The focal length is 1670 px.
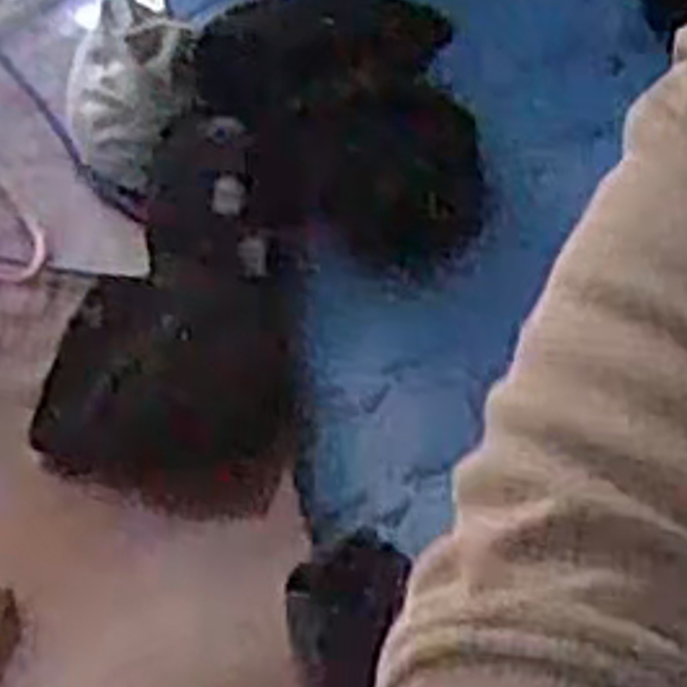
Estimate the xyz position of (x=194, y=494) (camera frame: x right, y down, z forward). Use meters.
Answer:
(-0.057, 0.058, 0.666)

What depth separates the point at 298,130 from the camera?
26.72 inches

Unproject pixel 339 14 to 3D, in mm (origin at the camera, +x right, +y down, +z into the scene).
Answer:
(-2, -145, 728)

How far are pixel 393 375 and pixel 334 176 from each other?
0.085 m

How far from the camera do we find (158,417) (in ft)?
2.170

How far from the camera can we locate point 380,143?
2.238ft

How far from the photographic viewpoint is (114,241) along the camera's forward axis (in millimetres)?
739

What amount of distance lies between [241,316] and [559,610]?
0.394m

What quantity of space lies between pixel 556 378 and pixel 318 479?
0.338 meters

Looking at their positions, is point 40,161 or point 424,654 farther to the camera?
point 40,161

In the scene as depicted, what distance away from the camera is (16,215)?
75.2 cm

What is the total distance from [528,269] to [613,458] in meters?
0.359

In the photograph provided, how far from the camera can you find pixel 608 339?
1.067ft

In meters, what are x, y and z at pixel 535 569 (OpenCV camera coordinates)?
(0.034, 0.040, 0.298)

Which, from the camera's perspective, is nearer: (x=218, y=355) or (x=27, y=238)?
(x=218, y=355)

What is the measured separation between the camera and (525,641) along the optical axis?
286 millimetres

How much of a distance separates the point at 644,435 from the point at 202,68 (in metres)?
0.443

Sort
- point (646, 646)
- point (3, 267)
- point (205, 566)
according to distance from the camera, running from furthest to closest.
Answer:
point (3, 267) > point (205, 566) > point (646, 646)

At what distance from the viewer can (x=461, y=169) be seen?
684 mm

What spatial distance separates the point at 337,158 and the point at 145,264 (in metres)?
0.105

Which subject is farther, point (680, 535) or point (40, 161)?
point (40, 161)

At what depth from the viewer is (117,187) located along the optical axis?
2.427 feet

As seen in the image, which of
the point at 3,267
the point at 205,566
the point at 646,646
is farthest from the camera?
the point at 3,267
